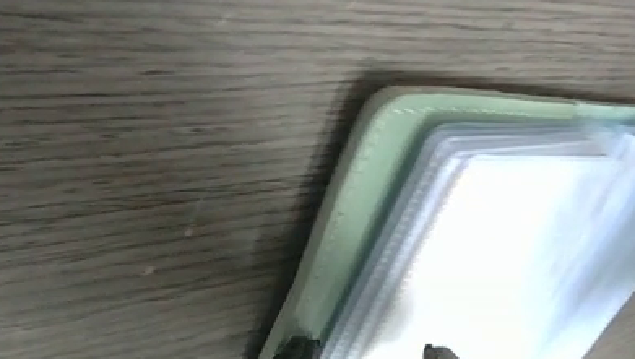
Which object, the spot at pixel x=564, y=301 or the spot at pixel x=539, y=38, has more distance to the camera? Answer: spot at pixel x=564, y=301
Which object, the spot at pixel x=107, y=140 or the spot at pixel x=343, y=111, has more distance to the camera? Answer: spot at pixel x=343, y=111
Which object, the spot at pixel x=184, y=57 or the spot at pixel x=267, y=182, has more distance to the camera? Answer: spot at pixel x=267, y=182
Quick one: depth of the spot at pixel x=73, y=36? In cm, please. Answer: 8.9
